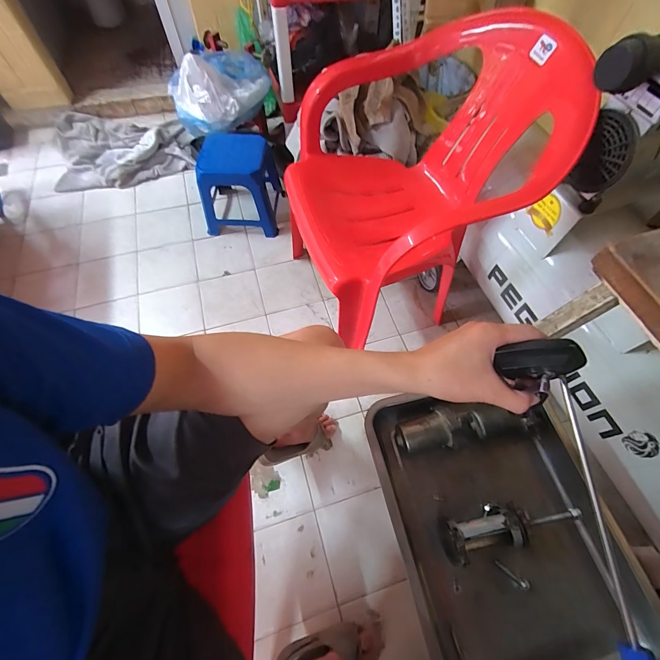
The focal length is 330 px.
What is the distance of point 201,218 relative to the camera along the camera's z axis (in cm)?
123.6

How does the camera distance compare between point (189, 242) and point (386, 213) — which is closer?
point (386, 213)

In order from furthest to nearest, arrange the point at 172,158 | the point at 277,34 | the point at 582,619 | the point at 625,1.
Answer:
the point at 172,158, the point at 277,34, the point at 625,1, the point at 582,619

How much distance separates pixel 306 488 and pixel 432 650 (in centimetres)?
44.4

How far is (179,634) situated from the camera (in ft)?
1.210

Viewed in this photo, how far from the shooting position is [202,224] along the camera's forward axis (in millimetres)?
1216

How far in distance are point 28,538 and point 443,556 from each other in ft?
1.487

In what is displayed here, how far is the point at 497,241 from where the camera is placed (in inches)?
30.03

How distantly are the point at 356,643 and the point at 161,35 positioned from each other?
2538 mm

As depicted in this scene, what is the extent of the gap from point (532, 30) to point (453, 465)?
0.775 m

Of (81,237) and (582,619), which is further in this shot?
(81,237)

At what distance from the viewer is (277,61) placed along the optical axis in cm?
119.7

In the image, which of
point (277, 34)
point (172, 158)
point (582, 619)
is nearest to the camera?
point (582, 619)

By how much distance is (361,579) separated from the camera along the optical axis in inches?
29.96

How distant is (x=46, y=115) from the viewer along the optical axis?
1.364 metres

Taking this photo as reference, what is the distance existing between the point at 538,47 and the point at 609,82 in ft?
0.697

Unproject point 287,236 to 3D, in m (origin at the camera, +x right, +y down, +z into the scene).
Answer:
(-0.157, -0.347, 1.228)

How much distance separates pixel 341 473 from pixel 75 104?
1.741 metres

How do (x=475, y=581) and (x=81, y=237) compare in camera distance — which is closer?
(x=475, y=581)

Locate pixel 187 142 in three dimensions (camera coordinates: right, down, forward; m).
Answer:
(-0.569, -0.754, 1.336)

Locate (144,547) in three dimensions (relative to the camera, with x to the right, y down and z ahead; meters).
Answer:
(-0.213, 0.250, 0.384)

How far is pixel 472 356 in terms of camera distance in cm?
30.6

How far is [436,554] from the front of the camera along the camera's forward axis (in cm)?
45.0
